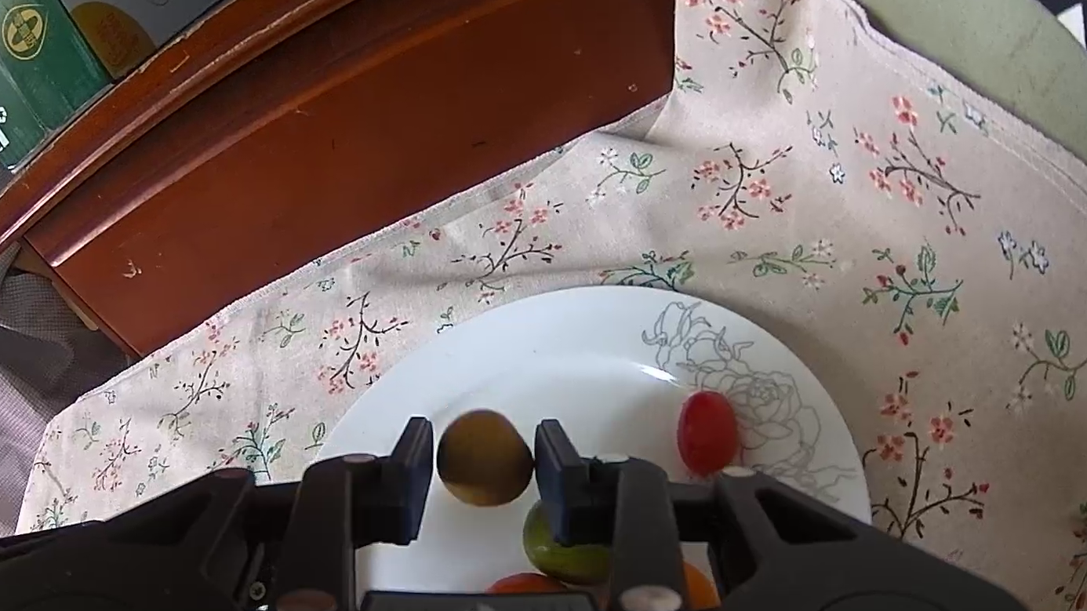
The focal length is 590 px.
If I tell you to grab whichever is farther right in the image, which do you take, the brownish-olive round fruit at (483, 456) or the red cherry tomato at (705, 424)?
The red cherry tomato
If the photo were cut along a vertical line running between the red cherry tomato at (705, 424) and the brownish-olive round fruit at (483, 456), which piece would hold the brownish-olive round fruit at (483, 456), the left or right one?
Left
